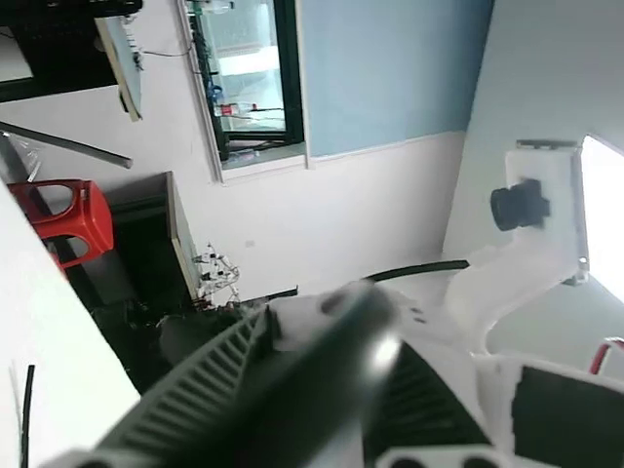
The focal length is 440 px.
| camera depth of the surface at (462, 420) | 9 centimetres. |
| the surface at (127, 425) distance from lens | 8 centimetres. |
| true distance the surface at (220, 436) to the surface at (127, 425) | 2 centimetres. |
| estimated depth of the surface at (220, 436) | 8 centimetres. |
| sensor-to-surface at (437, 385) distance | 10 centimetres. |
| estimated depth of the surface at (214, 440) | 8 centimetres. |
